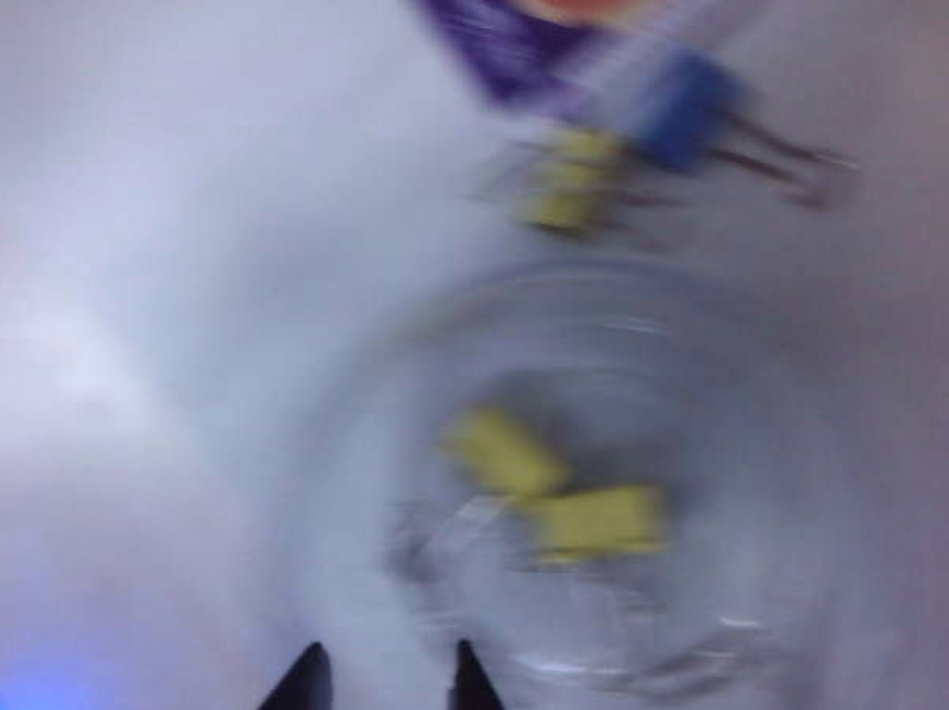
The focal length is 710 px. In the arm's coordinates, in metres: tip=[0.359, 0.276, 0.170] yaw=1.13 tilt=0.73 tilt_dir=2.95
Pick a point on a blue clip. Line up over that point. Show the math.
Blue clip: at (686, 97)
Where the gripper would land: (503, 575)
Gap right in the image ≈ 0.045 m
Gap up in the image ≈ 0.118 m
Image right, in the arm's axes = (cos(yaw), sin(yaw)) = (cos(1.13), sin(1.13)) = (0.427, 0.904)
Image up, in the arm's axes = (-sin(yaw), cos(yaw)) = (-0.904, 0.427)
Move = gap right · image right + gap up · image up = 0.045 · (0.427, 0.904) + 0.118 · (-0.904, 0.427) = (-0.087, 0.091) m
Goal = tip + move = (0.359, 0.276) + (-0.087, 0.091) = (0.272, 0.367) m
Distance to move = √((-0.087)² + 0.091²) = 0.126 m
Already lined up (within 0.02 m)? 0.126 ≥ 0.02, so no
